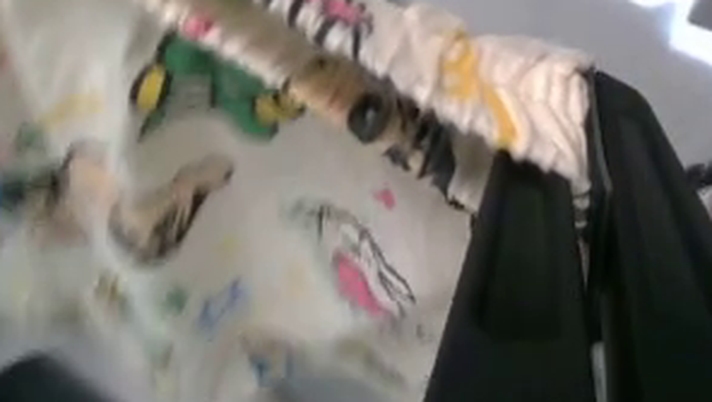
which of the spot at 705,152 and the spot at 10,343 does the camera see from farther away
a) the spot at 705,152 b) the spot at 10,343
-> a
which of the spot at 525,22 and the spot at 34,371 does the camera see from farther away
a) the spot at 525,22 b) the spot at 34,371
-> a
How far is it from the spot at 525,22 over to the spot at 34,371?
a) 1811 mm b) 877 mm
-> b
